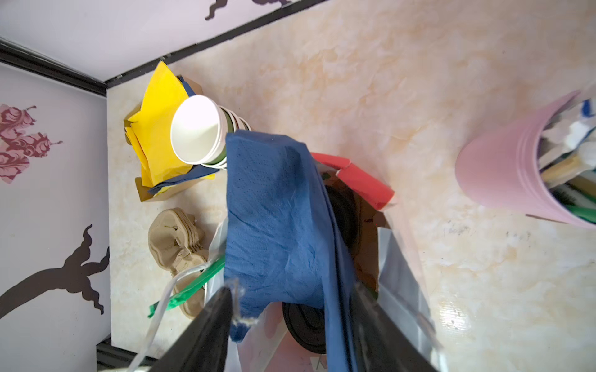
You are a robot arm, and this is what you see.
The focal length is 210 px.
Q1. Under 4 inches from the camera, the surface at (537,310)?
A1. no

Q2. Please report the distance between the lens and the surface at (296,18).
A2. Roughly 42.0 centimeters.

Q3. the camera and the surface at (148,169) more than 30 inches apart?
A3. no

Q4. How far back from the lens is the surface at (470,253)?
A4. Roughly 30.6 centimeters.

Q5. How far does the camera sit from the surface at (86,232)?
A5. Around 61.6 centimeters.

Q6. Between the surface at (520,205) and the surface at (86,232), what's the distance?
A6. Around 93.5 centimeters, point to point.

